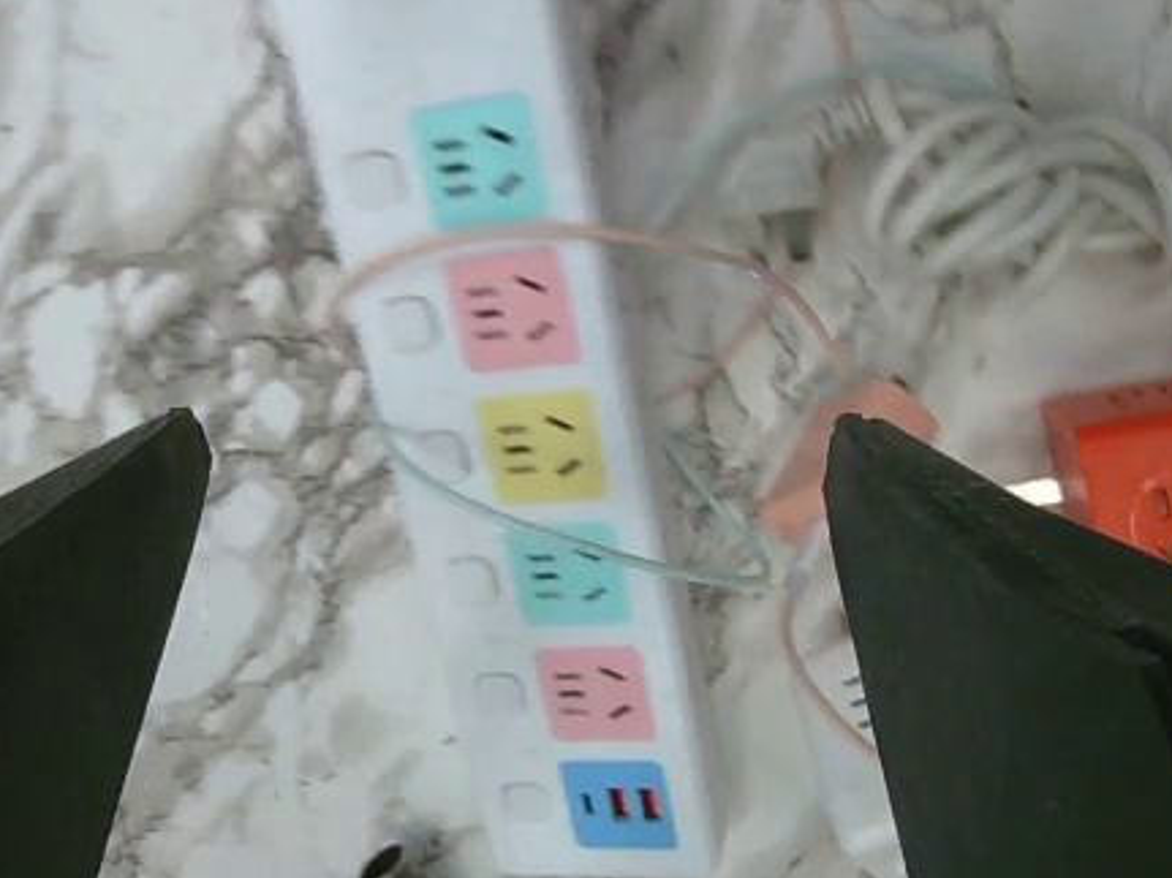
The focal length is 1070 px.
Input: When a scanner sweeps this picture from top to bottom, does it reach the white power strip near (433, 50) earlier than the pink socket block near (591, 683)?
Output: yes
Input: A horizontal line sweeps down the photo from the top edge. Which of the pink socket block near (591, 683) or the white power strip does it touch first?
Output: the white power strip
